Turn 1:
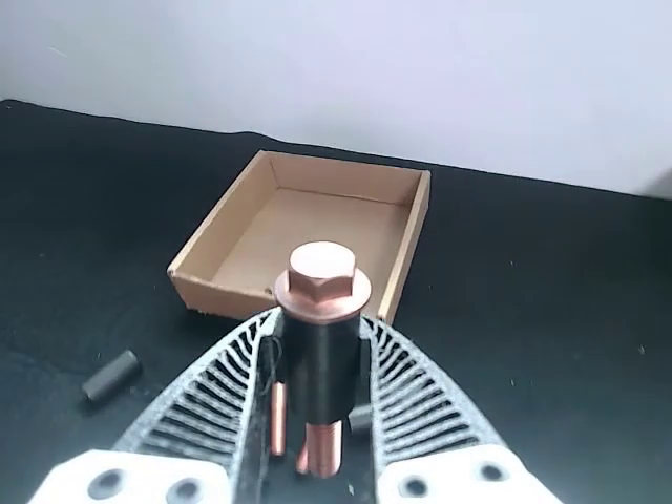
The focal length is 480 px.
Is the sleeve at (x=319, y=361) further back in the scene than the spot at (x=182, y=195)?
No.
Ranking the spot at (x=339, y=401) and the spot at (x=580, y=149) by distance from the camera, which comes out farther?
The spot at (x=580, y=149).
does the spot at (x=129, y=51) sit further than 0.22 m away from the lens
Yes.
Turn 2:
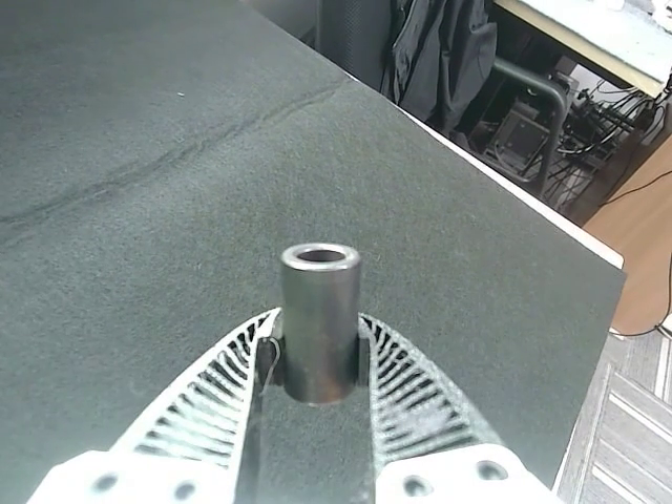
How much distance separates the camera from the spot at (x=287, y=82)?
Approximately 0.447 m.
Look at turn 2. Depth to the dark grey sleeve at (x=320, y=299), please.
I'd estimate 0.115 m.
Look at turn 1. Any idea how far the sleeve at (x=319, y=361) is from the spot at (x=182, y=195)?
Around 0.400 m, point to point.
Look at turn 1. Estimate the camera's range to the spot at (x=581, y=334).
Its depth is about 0.328 m.
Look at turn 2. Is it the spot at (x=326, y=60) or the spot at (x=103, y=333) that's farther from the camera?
The spot at (x=326, y=60) is the more distant one.
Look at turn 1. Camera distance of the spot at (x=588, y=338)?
About 0.325 m from the camera.
